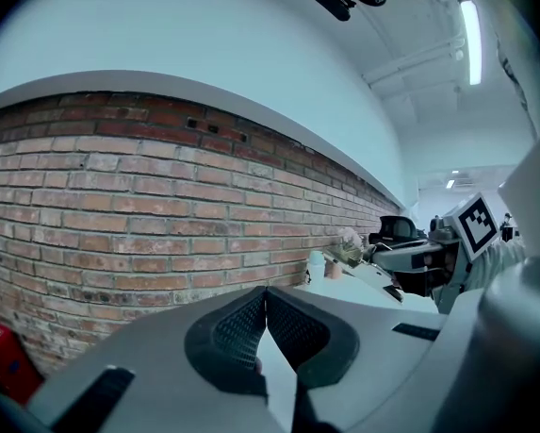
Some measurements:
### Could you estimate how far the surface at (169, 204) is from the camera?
about 36.3 cm

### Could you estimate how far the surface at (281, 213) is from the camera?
about 59.3 cm

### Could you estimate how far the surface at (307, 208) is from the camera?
about 68.5 cm

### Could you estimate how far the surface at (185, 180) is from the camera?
about 38.8 cm

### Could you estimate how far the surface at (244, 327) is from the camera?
about 7.0 cm

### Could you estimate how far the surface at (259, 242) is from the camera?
about 53.5 cm

